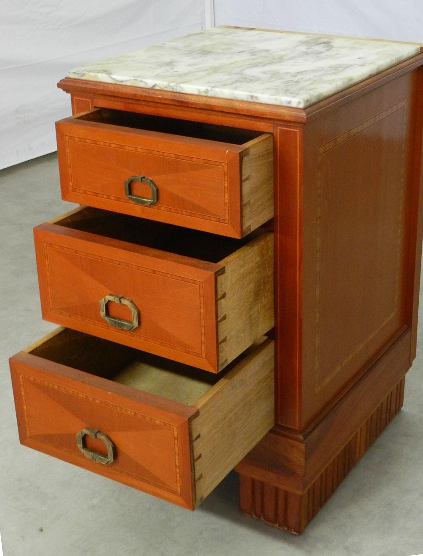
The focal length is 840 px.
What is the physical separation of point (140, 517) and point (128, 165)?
706 millimetres

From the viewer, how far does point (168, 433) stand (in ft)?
3.97

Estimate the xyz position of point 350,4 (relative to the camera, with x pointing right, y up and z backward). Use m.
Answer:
(0.62, 1.23, -3.77)

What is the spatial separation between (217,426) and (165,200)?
35 cm

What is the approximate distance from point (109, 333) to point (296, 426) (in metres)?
0.36

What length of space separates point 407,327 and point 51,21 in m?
2.45

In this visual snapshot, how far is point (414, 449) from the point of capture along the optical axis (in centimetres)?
175

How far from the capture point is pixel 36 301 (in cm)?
242

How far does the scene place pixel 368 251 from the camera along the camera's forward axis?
1.52m

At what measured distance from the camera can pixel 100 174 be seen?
51.5 inches

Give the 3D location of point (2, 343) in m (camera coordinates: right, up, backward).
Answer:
(-0.55, -0.17, -2.21)

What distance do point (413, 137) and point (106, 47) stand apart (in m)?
2.58

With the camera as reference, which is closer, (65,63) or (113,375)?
(113,375)

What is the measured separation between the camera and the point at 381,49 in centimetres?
148

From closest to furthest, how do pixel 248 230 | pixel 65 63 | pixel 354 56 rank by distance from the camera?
1. pixel 248 230
2. pixel 354 56
3. pixel 65 63

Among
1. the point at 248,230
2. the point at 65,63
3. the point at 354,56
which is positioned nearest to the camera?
the point at 248,230

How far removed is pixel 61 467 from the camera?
1.75 metres

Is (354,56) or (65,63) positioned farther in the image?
(65,63)

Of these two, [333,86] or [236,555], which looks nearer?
[333,86]

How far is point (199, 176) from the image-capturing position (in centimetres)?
120

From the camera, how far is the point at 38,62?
3602mm

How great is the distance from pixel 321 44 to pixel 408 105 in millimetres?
194

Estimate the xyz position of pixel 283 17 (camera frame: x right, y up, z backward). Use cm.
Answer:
(35, 126, -404)
